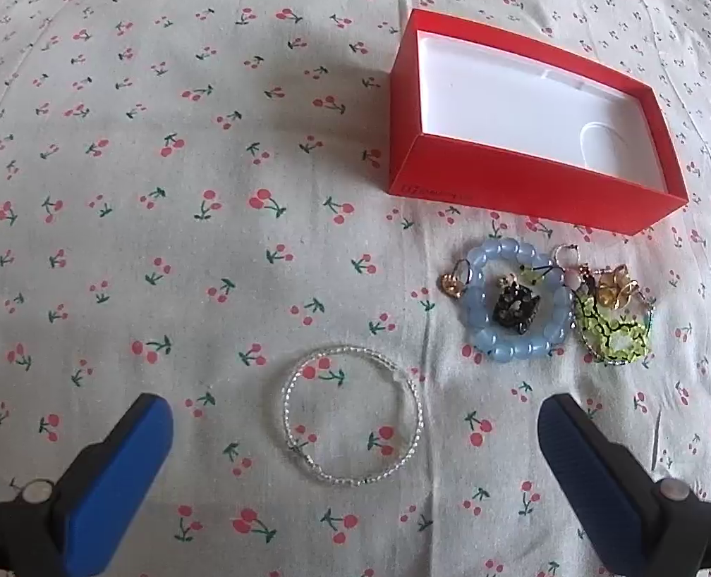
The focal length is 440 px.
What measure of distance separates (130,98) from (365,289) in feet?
0.596

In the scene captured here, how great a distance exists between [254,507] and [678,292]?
0.949ft

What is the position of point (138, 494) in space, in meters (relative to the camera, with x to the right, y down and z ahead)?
(-0.049, 0.047, 0.081)

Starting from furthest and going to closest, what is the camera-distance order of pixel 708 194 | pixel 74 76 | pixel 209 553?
pixel 708 194, pixel 74 76, pixel 209 553

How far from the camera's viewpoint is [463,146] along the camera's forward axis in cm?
18.3

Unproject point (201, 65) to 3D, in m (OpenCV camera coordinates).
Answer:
(-0.097, -0.140, 0.235)

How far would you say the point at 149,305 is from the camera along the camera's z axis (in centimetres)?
18.6

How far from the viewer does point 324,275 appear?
203mm

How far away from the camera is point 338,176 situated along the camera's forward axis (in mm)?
224

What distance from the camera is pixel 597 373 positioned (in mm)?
215

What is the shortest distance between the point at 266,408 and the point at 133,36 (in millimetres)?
260

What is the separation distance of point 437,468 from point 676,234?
24.8cm

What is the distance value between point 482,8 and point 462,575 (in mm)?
380

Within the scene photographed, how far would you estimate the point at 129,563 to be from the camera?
14.7 cm

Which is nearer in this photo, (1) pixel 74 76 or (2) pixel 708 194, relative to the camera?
(1) pixel 74 76

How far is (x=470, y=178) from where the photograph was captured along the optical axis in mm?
209

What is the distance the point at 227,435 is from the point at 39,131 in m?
0.216

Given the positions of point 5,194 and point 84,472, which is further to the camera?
point 5,194

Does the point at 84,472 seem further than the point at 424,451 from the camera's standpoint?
No

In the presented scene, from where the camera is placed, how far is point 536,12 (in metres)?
0.300

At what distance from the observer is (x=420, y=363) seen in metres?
0.202

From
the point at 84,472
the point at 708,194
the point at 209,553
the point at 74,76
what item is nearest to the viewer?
the point at 84,472

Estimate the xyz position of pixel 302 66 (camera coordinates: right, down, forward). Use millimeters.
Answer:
(-33, -138, 244)
